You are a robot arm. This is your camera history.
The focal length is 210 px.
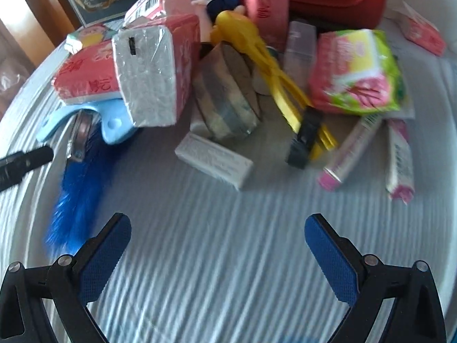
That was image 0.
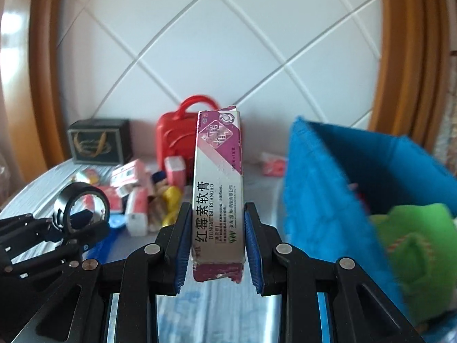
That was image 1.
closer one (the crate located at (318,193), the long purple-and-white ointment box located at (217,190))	the long purple-and-white ointment box
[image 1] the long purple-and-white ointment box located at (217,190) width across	0.027 m
